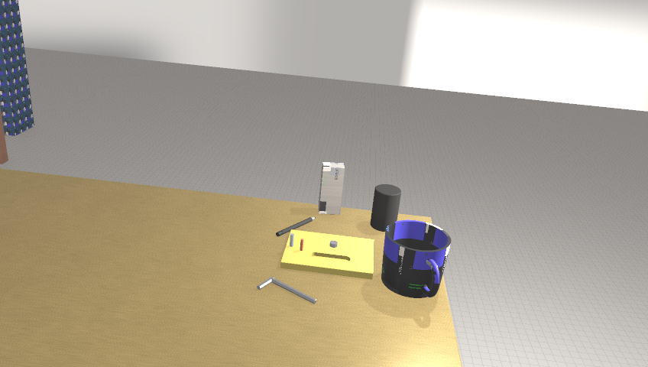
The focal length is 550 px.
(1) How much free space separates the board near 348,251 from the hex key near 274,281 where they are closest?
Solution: 3.6 cm.
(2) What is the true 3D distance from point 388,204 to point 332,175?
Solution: 11.9 cm.
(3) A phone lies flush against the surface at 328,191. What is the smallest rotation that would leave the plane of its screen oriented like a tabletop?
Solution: 90 degrees.
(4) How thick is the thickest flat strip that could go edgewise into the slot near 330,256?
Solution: 1.8 cm.
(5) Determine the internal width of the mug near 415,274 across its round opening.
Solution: 9.1 cm.
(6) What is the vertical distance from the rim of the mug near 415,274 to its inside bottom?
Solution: 7.6 cm.
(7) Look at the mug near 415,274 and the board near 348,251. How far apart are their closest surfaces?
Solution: 1.4 cm.
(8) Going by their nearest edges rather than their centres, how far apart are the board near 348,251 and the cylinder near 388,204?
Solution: 5.5 cm.
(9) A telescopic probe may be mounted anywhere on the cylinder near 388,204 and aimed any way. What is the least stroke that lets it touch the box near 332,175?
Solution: 6.3 cm.
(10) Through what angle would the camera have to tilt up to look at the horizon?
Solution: 23 degrees.
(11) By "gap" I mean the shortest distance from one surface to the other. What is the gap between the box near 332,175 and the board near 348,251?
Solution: 9.5 cm.
